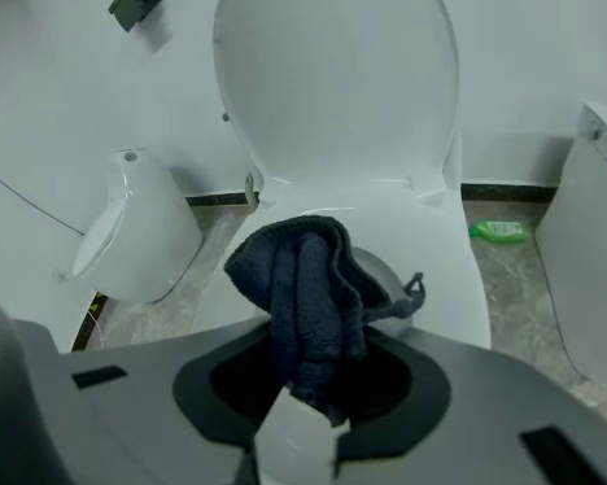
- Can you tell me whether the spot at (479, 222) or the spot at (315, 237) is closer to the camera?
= spot at (315, 237)
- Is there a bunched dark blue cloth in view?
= Yes.
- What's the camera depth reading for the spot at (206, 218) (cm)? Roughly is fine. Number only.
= 116
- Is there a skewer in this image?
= No.
